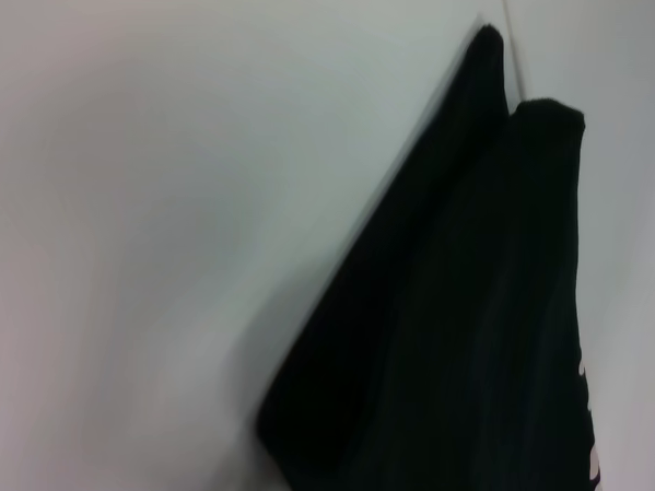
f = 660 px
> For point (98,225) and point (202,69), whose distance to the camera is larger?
point (202,69)
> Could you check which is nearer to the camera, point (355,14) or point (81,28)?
point (81,28)
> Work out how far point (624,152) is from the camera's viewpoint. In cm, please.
~55.9cm
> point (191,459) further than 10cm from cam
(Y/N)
Y
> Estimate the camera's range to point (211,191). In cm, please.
~15.9cm
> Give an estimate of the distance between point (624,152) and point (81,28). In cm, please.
~52.3cm
